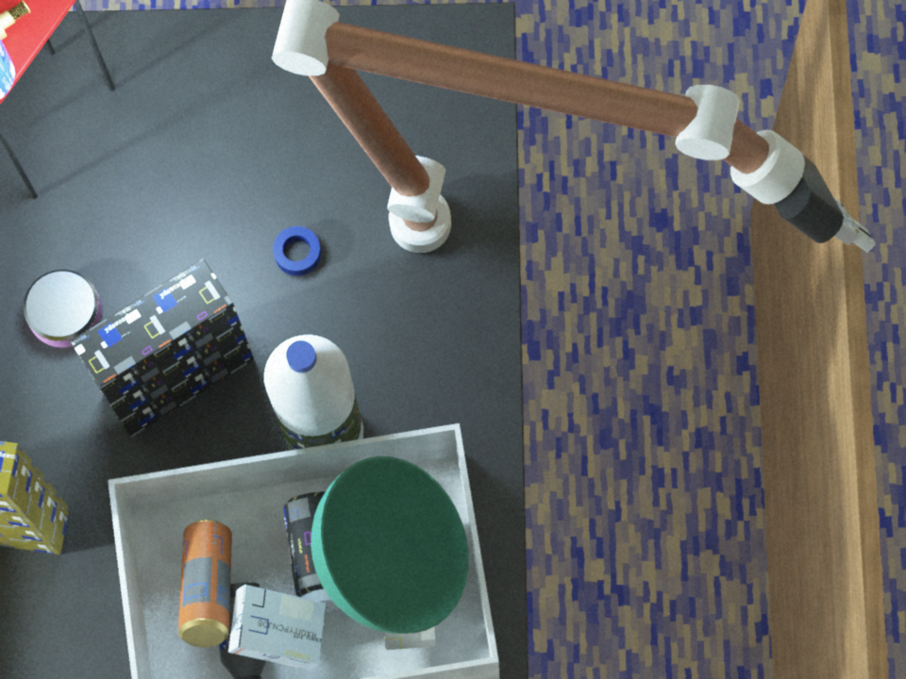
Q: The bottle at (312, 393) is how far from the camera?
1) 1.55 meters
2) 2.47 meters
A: 2)
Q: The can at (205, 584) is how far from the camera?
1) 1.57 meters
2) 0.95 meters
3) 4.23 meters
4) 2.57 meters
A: 4)
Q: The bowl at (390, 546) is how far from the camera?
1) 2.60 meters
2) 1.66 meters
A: 1)
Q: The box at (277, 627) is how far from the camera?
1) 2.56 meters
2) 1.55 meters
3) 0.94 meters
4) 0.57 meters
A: 1)
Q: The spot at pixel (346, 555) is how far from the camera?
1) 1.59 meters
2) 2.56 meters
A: 2)
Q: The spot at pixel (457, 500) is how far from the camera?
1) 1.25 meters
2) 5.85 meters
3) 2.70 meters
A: 3)
